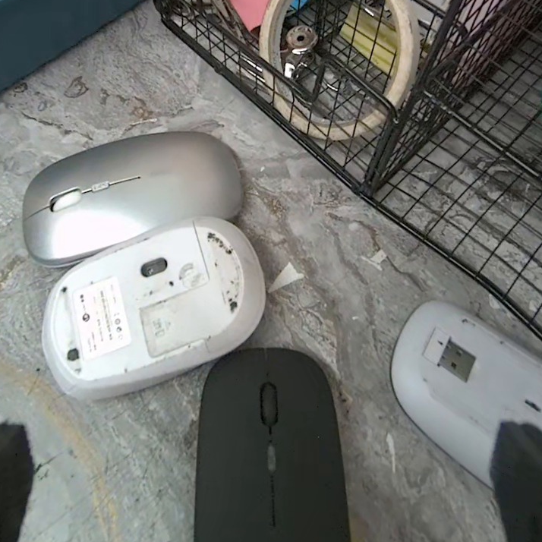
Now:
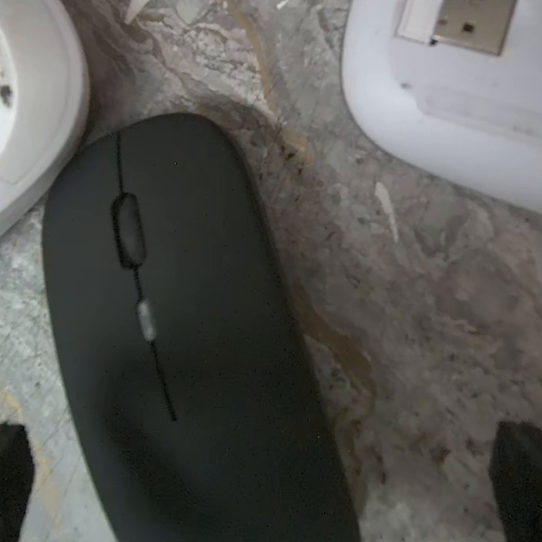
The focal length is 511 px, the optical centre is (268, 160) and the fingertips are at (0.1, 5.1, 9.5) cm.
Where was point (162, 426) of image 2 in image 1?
[260, 531]
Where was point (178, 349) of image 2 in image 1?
[285, 483]
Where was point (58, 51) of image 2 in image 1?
[259, 296]
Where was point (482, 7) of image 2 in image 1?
[460, 358]
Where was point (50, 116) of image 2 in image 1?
[245, 326]
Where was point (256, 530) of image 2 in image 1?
out of view
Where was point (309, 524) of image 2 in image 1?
out of view
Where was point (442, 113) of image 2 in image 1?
[439, 399]
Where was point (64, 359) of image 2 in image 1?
[203, 470]
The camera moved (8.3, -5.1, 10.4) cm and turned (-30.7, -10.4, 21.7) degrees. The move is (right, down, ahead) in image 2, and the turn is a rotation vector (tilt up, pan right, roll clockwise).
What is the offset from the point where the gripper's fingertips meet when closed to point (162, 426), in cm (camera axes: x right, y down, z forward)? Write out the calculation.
In image 1: (260, 531)
Lens distortion: small
Without the rotation = (260, 531) rotated by (30.7, 10.4, -21.7) degrees = (416, 182)
Disparity in x = 416 - 162 = 254 px
Pixels from centre = 416 - 268 = 148 px
Depth = (focal length * move right - pixels from centre * move ahead) / disparity = (511 * 8.3 - 148 * 10.4) / 254 = (4241.3 - 1539.2) / 254 = 2702.1 / 254 = 10.6 cm
Right of the camera: about -2.2 cm
Down from the camera: about 5.2 cm
From the fingertips = (right, down, depth) - fingertips = (-2.2, 5.2, 10.6) - (0.1, 5.1, 9.5) = (-2.3, 0.1, 1.1) cm
Between the fingers? maybe
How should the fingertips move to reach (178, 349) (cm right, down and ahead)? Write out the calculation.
In image 1: (285, 483)
Lens distortion: small
Without the rotation = (285, 483) rotated by (30.7, 10.4, -21.7) degrees = (427, 143)
Disparity in x = 427 - 178 = 249 px
Pixels from centre = 427 - 268 = 159 px
Depth = (focal length * move right - pixels from centre * move ahead) / disparity = (511 * 8.3 - 159 * 10.4) / 249 = (4241.3 - 1653.6) / 249 = 2587.7 / 249 = 10.4 cm
Right of the camera: about -1.8 cm
Down from the camera: about 3.6 cm
From the fingertips = (right, down, depth) - fingertips = (-1.8, 3.6, 10.4) - (0.1, 5.1, 9.5) = (-1.9, -1.5, 0.9) cm
Between the fingers? maybe
